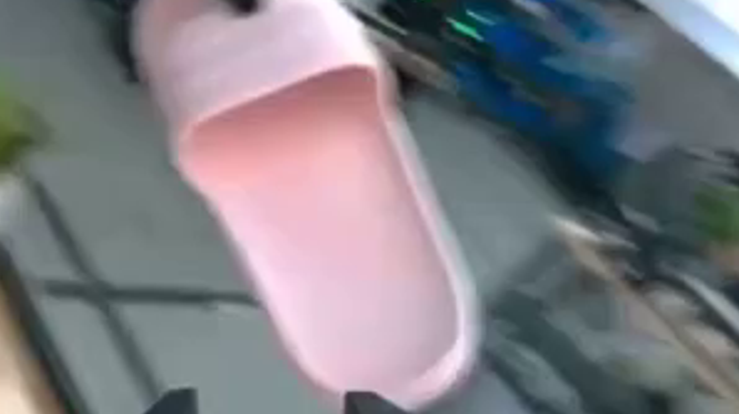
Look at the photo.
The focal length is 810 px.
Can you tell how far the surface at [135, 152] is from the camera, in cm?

314.4

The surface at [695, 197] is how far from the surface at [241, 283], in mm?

1552

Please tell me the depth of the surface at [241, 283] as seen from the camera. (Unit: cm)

291.6

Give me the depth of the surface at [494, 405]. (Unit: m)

3.309

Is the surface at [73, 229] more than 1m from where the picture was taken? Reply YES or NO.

YES

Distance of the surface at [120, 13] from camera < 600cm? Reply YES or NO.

YES

